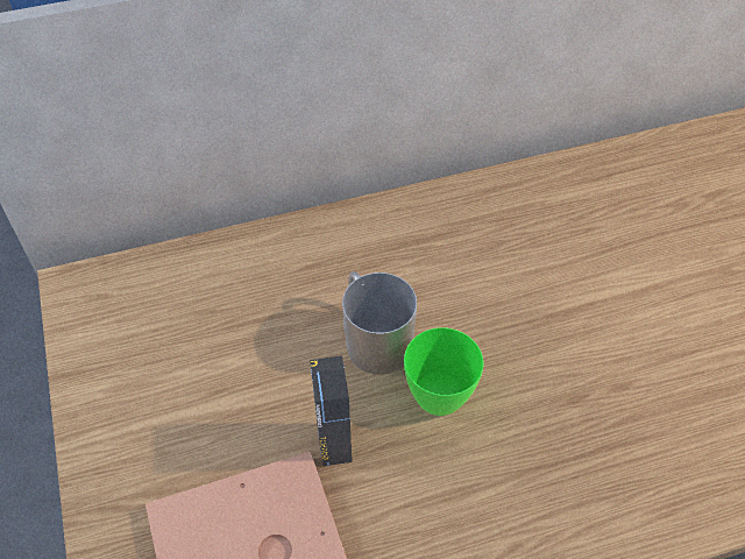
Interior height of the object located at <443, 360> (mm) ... 78mm
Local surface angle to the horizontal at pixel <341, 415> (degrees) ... 90°
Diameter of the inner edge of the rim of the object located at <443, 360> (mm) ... 93mm
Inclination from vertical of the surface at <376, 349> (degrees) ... 1°
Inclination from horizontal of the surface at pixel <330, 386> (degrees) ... 0°
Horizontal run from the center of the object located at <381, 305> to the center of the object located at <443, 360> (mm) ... 105mm
